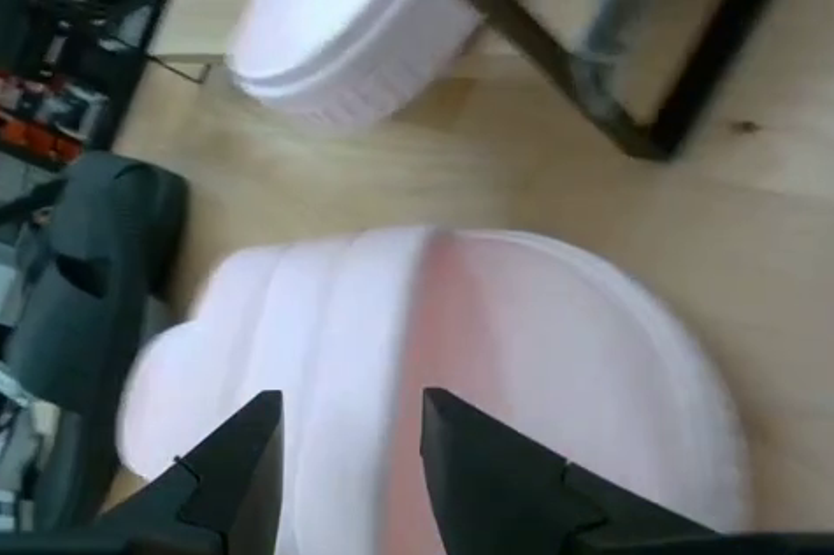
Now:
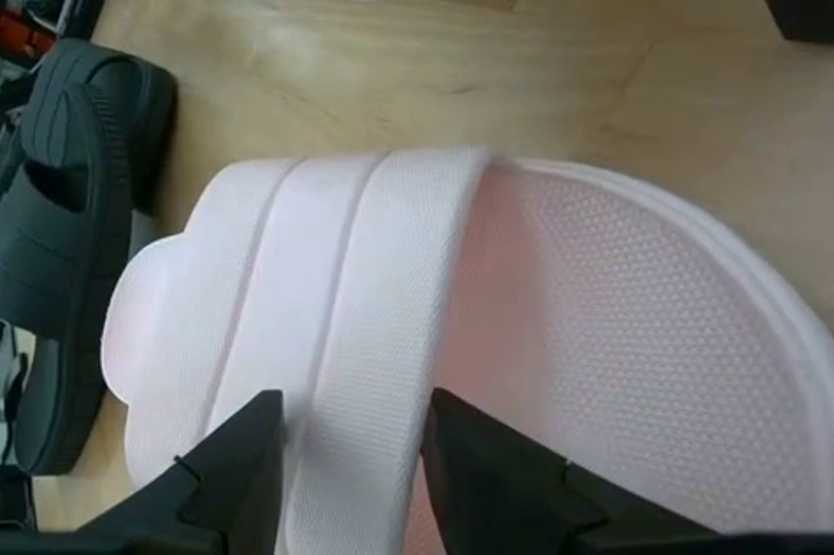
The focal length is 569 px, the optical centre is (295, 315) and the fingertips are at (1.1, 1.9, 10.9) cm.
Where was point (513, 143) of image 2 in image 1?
[456, 229]
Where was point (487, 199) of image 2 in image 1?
[439, 260]
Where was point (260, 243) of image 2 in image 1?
[260, 313]
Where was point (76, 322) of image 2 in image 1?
[95, 395]
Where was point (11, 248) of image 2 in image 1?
[42, 330]
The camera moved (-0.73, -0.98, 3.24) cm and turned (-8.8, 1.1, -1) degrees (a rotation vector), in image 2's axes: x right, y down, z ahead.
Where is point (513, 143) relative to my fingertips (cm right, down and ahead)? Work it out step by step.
Match in image 1: (456, 229)
Lens distortion: small
With the camera's turn undone = (456, 229) rotated by (8.8, -1.1, 1) degrees = (452, 140)
Shift in x = 452 - 513 = -61 px
Pixels from centre = 452 - 295 = 157 px
Depth = (focal length * move right - pixels from centre * move ahead) / shift = (569 * (-0.73) - 157 * 3.24) / (-61) = (-415.37 - 508.68) / (-61) = -924.05 / (-61) = 15.1 cm
Right of the camera = (x - centre x) * depth / focal length = (513 - 295) * 15.1 / 569 = 5.8 cm
Down from the camera = (y - centre y) * depth / focal length = (143 - 315) * 15.1 / 569 = -4.6 cm
Offset = (right, down, depth) - fingertips = (5.8, -4.6, 15.1) - (1.1, 1.9, 10.9) = (4.7, -6.5, 4.2) cm
Would the fingertips close on that exact spot? no
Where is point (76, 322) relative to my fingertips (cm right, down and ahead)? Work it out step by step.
Match in image 1: (95, 395)
Lens distortion: small
With the camera's turn undone = (95, 395) rotated by (8.8, -1.1, 1) degrees = (84, 304)
Shift in y = 304 - 322 = -18 px
Pixels from centre = 304 - 315 = -11 px
Depth = (focal length * move down - pixels from centre * move ahead) / shift = (569 * (-0.98) - (-11) * 3.24) / (-18) = (-557.62 - (-35.64)) / (-18) = -521.98 / (-18) = 29.0 cm
Right of the camera = (x - centre x) * depth / focal length = (76 - 295) * 29.0 / 569 = -11.2 cm
Down from the camera = (y - centre y) * depth / focal length = (322 - 315) * 29.0 / 569 = 0.4 cm
Offset = (right, down, depth) - fingertips = (-11.2, 0.4, 29.0) - (1.1, 1.9, 10.9) = (-12.3, -1.5, 18.1) cm
Would the fingertips close on that exact spot? no
